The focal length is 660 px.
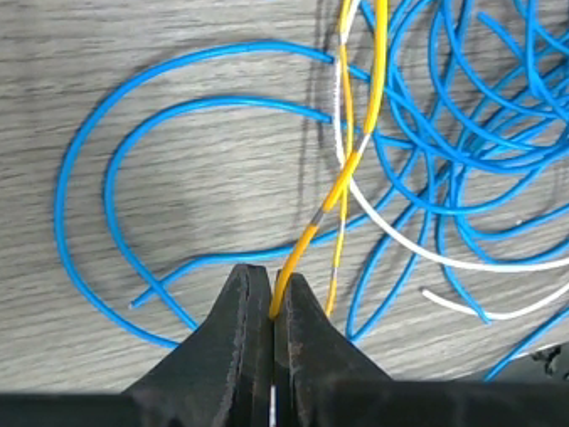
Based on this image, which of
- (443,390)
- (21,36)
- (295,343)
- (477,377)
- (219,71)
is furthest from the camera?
(477,377)

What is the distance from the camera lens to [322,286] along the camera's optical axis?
19.5 cm

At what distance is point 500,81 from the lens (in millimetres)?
194

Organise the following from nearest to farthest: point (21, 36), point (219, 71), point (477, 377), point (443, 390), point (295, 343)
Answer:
point (443, 390)
point (295, 343)
point (21, 36)
point (219, 71)
point (477, 377)

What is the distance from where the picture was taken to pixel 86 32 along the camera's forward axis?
14.2cm

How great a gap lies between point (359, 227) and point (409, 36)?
0.183 feet

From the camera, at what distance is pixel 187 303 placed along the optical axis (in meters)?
0.177

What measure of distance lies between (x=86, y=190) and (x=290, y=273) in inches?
2.11

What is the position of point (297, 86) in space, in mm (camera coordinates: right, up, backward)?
(3, 33, -169)

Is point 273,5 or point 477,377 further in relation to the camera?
point 477,377

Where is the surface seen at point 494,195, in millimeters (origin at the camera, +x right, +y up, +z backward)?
(68, 6, -213)

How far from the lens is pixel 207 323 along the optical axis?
0.106 m

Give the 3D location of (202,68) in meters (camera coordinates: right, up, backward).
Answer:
(-0.019, 0.035, -0.157)

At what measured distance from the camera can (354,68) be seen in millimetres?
171

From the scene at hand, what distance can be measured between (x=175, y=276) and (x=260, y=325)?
0.229 ft

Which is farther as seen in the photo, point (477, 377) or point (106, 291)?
point (477, 377)

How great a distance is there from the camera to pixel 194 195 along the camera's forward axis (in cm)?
16.7

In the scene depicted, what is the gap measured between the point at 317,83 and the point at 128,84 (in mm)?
49

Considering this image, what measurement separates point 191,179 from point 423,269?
86mm

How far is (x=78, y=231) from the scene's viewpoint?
0.514 ft

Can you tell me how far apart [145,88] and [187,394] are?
9.3 cm

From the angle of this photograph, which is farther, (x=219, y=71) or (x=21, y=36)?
(x=219, y=71)

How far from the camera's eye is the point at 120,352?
173mm
